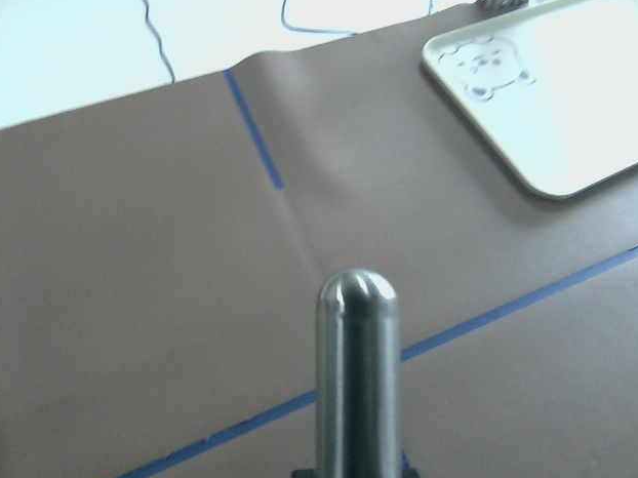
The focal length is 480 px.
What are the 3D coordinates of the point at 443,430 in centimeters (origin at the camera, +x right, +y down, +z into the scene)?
(9.9, 15.2, 37.8)

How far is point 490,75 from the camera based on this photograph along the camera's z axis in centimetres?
59.5

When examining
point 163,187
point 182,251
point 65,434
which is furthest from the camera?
point 163,187

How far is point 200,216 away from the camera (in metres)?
0.479

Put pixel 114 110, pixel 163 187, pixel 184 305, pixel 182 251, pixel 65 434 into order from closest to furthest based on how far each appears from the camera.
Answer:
pixel 65 434 → pixel 184 305 → pixel 182 251 → pixel 163 187 → pixel 114 110

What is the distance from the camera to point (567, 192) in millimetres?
496

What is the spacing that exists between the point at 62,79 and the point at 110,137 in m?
0.198

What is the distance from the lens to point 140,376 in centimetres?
39.5

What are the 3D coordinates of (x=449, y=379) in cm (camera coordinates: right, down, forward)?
(11.0, 11.8, 39.9)

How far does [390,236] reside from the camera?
1.549 feet

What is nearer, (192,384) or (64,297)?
(192,384)

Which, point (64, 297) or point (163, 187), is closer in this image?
point (64, 297)

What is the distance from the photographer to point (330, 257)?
0.458 m

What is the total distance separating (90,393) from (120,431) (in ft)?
0.137

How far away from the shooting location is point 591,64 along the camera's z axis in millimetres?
609

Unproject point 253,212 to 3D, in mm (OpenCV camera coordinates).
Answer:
(-66, -26, 483)

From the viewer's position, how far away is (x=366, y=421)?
0.118 m

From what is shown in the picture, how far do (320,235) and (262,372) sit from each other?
5.70 inches

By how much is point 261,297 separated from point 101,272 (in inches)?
5.97

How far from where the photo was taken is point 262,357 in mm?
406

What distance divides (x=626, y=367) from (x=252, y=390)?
32.0cm

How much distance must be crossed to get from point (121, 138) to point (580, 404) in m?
0.518

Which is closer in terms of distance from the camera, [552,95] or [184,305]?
[184,305]
